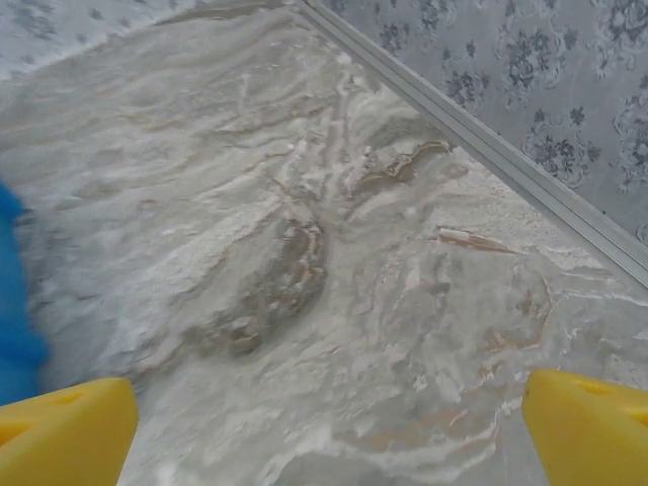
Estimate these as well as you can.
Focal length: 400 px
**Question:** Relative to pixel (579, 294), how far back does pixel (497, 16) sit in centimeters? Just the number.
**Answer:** 7.9

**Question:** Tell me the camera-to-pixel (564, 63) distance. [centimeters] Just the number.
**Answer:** 28.6

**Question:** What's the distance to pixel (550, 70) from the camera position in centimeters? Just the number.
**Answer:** 29.8

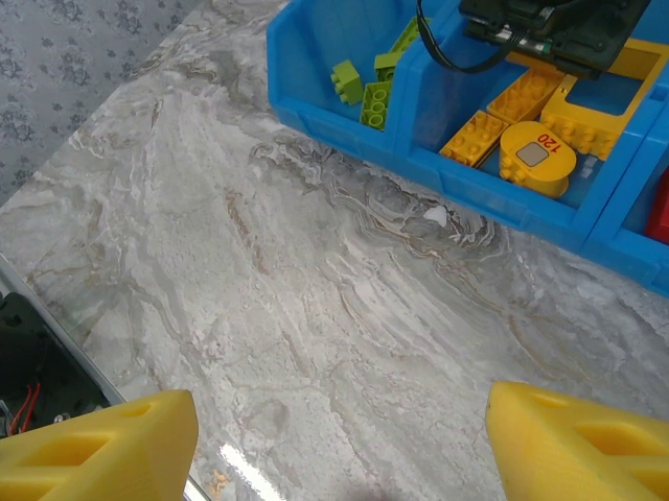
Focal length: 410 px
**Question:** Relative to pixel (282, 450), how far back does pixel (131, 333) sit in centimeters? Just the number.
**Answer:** 8.8

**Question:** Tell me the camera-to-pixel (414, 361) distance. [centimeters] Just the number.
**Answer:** 30.9

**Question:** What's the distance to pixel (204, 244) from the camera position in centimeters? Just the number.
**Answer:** 41.8

